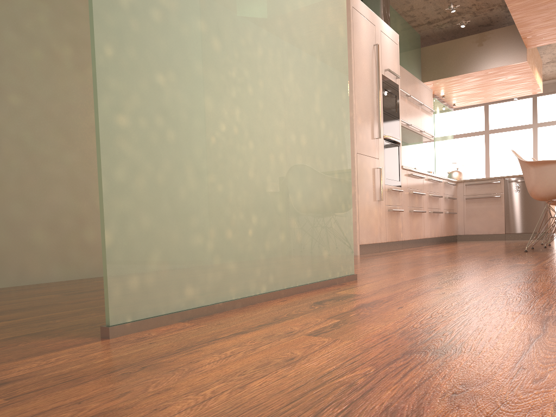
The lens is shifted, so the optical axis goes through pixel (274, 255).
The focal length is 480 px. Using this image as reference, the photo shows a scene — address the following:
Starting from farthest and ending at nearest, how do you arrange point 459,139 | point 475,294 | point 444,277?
point 459,139 → point 444,277 → point 475,294

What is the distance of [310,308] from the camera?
4.68ft

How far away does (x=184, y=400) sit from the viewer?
0.66m

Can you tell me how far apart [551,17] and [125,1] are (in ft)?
21.8

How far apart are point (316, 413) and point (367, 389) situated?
0.38 feet

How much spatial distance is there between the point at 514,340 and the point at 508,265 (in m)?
1.88

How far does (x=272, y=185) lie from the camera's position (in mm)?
1643

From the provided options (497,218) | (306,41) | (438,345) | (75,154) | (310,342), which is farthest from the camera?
(497,218)

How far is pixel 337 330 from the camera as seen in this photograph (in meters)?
1.09

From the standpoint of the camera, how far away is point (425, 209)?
5.81 meters

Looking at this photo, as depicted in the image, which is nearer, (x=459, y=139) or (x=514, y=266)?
(x=514, y=266)

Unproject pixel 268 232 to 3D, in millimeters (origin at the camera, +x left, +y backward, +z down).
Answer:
(20, -1623, -76)

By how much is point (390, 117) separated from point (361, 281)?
3269 millimetres

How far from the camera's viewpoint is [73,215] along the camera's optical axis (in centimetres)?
275

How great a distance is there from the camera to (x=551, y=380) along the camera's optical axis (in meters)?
0.69

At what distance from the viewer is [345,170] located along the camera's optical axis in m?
2.11

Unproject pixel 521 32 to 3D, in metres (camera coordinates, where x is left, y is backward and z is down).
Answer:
(-3.32, -6.43, -2.99)

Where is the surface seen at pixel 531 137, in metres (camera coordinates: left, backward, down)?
(-5.88, -10.97, -2.70)

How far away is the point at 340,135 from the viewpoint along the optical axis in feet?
6.78

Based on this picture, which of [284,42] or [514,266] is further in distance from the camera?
[514,266]

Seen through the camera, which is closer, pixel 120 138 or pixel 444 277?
pixel 120 138

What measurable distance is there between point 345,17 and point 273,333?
163 centimetres

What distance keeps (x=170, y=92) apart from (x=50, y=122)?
1713mm
